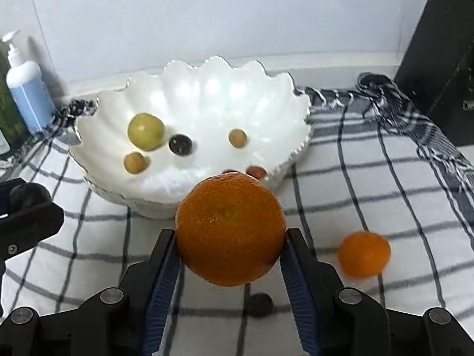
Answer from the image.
Operator: Depth estimate for the orange at pixel (229, 223), please.
Robot: about 10.6 centimeters
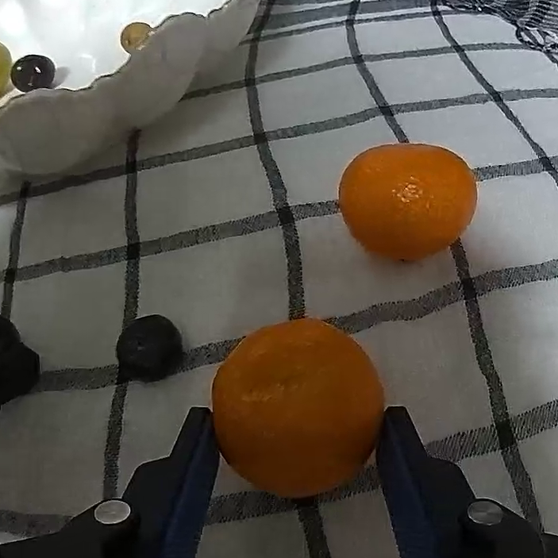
Operator: Depth estimate for the orange at pixel (296, 395), please.
Robot: about 10.6 centimeters
